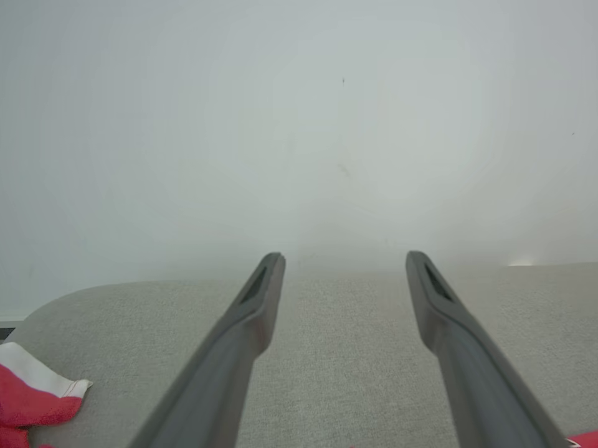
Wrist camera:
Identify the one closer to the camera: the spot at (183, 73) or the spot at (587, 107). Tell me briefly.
It looks like the spot at (183, 73) is nearer.
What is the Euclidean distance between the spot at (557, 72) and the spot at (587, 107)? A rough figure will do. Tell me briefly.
Best guess: 13cm.
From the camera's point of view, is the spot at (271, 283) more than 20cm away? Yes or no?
no
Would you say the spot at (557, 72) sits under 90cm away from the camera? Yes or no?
yes
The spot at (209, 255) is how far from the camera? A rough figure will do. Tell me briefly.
The camera is 69cm from the spot at (209, 255).
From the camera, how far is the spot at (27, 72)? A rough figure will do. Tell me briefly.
About 49cm.
